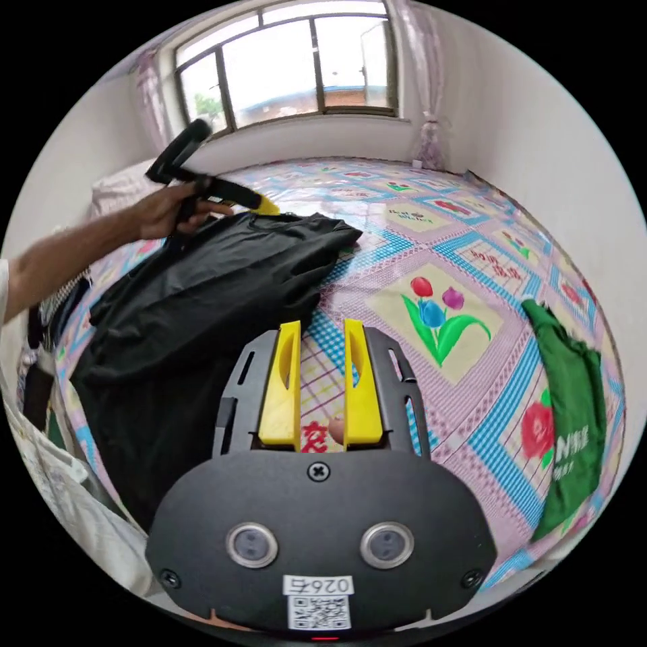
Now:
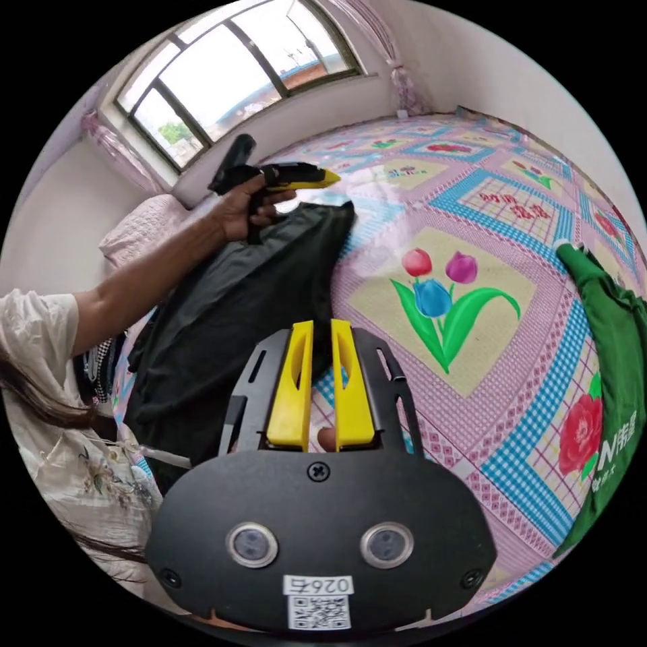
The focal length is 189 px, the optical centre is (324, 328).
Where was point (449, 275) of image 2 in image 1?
[444, 301]
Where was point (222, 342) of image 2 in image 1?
[228, 311]
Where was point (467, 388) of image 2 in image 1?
[455, 379]
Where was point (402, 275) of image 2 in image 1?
[410, 293]
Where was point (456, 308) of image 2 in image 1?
[448, 324]
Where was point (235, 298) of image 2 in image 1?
[249, 274]
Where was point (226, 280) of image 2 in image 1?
[236, 255]
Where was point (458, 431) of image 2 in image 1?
[450, 409]
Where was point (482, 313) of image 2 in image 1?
[465, 331]
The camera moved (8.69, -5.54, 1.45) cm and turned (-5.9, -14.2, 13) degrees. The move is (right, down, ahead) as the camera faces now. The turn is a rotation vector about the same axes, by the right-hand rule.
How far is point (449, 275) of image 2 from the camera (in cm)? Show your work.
Same point in image 1: (444, 301)
Lens distortion: too large to triangulate
Estimated depth ≈ 19.9 cm
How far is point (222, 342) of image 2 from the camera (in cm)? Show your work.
Same point in image 1: (228, 311)
Lens distortion: too large to triangulate
Estimated depth ≈ 29.5 cm
